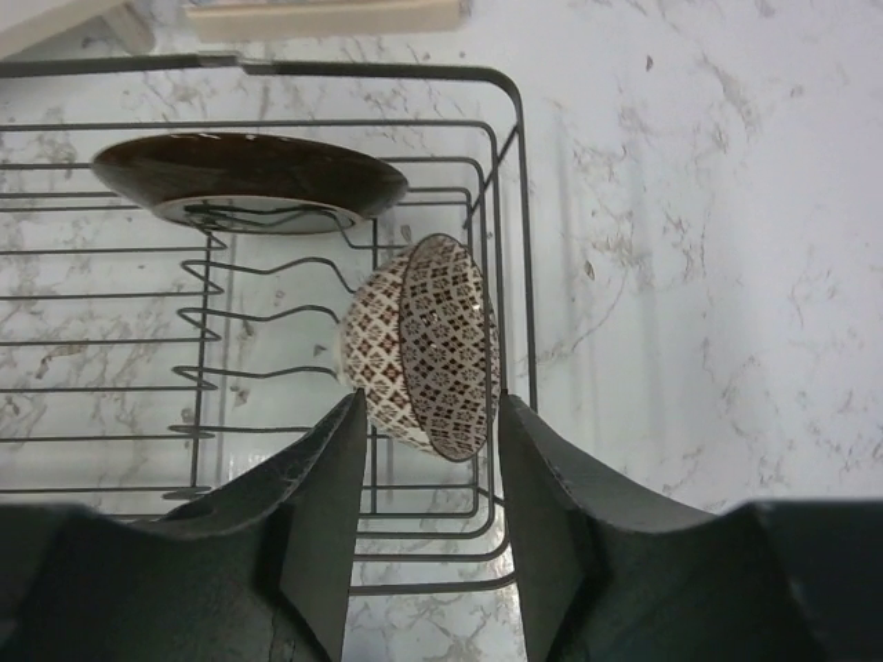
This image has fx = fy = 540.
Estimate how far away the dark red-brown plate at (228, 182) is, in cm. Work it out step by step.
Physical size: about 14.9 cm
Edge pixels: (95, 173), (404, 192)
Size in pixels = sqrt((404 - 95)^2 + (192 - 173)^2) = 310 px
Depth = focal length * physical size / size in pixels = 540 * 14.9 / 310 = 26.0 cm
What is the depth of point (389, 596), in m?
0.33
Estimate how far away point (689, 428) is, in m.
0.35
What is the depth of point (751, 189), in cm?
38.5
